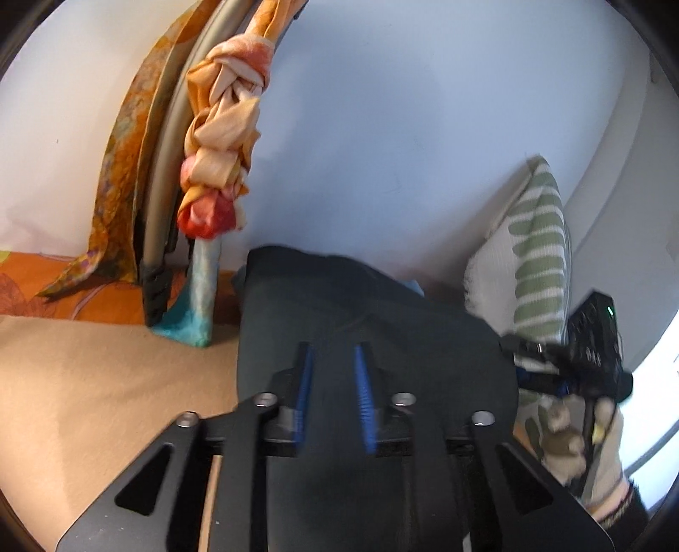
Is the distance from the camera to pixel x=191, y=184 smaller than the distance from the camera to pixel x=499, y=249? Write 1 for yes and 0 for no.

1

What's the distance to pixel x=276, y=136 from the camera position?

0.188m.

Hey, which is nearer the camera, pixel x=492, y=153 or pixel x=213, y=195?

Pixel x=213, y=195.

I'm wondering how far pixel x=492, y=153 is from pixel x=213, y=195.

0.388m.

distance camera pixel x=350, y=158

0.233m.

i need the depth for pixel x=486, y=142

0.292m.

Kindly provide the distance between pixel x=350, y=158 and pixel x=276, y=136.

0.077m.

